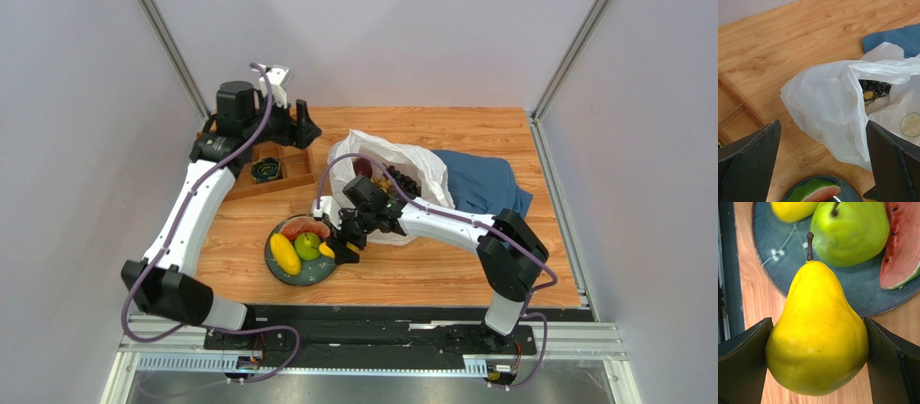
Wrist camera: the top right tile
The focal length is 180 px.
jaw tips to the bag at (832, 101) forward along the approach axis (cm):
10.4
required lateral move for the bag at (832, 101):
right
